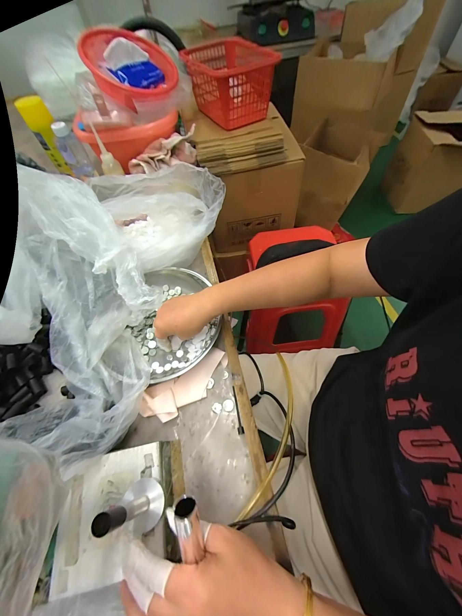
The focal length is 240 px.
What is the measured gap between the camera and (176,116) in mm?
651

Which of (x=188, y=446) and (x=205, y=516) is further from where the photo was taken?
(x=188, y=446)

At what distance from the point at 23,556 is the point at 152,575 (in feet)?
0.508

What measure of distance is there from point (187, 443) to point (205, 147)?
70.7cm

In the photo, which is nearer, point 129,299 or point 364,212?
point 129,299

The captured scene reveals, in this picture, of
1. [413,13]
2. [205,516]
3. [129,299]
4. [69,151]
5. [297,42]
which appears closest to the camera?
[205,516]

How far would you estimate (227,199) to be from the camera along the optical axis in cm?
76.1

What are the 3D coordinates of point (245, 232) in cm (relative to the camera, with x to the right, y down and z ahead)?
(5.3, -28.5, 89.1)

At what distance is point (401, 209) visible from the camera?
1.392 meters

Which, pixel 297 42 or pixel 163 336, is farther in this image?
pixel 297 42

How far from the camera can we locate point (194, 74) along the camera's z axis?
2.278 ft

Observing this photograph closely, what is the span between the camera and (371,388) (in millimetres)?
273

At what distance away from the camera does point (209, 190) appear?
47.0 centimetres

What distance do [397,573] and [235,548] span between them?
17.8cm

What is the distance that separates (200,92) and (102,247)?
69.2 cm

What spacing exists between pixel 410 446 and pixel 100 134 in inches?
32.79

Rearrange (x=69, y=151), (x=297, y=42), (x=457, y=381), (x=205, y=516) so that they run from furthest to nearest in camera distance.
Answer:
(x=297, y=42) → (x=69, y=151) → (x=205, y=516) → (x=457, y=381)

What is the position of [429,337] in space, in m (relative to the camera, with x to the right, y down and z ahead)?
(0.177, 0.026, 0.211)

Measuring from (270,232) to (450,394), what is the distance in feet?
2.258

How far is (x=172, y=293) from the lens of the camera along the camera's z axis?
1.618 feet

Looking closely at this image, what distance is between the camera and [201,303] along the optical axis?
354mm

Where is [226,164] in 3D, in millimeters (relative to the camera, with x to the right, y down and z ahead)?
(-12, -400, 659)

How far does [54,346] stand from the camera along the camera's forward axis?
37.3 centimetres
